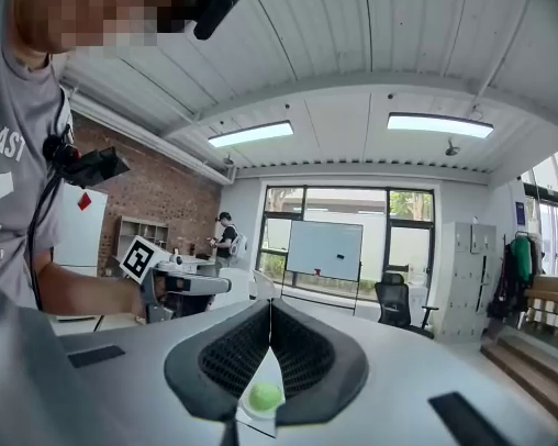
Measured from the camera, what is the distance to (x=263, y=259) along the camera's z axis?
147.46 inches

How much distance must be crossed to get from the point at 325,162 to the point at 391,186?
135.9 cm

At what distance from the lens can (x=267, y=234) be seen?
12.388 feet

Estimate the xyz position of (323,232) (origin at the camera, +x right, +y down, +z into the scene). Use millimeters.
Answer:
(729, 154, 2686)

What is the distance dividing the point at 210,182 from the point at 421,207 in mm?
4475

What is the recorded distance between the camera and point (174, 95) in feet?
5.01

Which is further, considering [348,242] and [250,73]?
[348,242]

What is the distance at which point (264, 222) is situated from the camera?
12.516 feet

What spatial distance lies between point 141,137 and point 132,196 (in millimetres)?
917

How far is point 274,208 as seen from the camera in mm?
3789

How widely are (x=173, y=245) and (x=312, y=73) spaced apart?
11.220ft

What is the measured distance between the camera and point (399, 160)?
2.47 meters

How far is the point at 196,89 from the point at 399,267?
4133 millimetres

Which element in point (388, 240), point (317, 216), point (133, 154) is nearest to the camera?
point (133, 154)

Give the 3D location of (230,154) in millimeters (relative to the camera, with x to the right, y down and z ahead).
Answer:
(-978, -1392, 3117)

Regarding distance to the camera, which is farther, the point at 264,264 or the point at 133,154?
the point at 264,264

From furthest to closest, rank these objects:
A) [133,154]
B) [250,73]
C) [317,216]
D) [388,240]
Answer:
[317,216]
[388,240]
[133,154]
[250,73]

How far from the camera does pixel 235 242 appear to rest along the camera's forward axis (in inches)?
115.60

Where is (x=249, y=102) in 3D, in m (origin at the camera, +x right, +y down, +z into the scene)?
(-0.298, -1.297, 1.534)

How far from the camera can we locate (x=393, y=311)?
1.47 meters

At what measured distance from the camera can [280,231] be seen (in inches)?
144.30

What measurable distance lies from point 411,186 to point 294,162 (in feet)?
7.57
